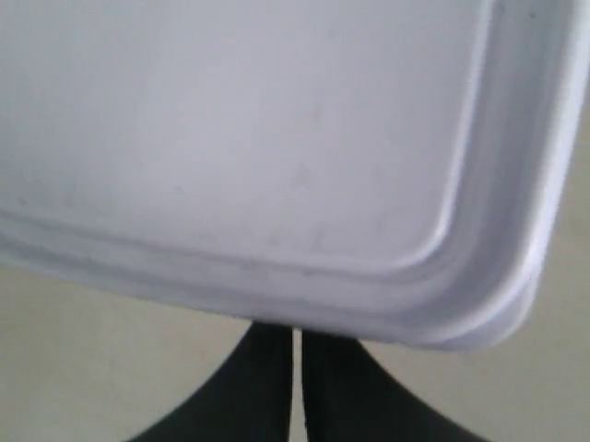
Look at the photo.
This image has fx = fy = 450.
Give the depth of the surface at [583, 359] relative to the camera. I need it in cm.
around 13 cm

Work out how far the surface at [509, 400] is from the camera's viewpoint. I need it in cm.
around 13 cm

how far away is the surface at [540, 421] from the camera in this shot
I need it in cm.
around 13 cm

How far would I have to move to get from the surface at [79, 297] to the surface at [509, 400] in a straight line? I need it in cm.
around 17 cm

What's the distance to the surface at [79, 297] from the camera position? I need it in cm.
around 19 cm

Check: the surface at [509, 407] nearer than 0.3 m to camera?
yep

